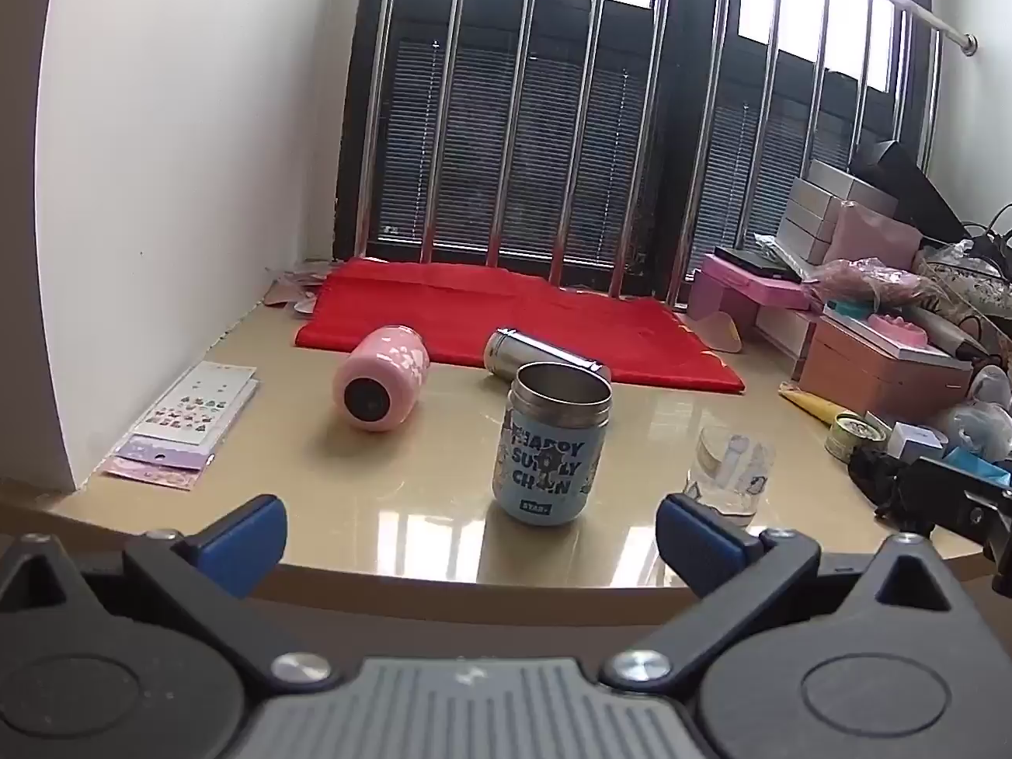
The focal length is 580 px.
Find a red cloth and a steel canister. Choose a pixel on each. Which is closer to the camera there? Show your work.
Red cloth: pixel (457, 305), depth ≈ 87.8 cm
Steel canister: pixel (555, 418), depth ≈ 41.6 cm
Comparison: 41.6 < 87.8
Closer to the camera: steel canister
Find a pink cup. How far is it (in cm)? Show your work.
Position in the image: (379, 382)
Opposite edges: (352, 351), (414, 404)
Size in pixels = sqrt((414 - 352)^2 + (404 - 351)^2) = 82 px
Physical size ≈ 7.7 cm
Depth = focal length * physical size / size in pixels = 580 * 7.7 / 82 = 54.5 cm
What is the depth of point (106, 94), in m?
0.365
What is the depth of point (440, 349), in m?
0.780
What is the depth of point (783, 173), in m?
1.107
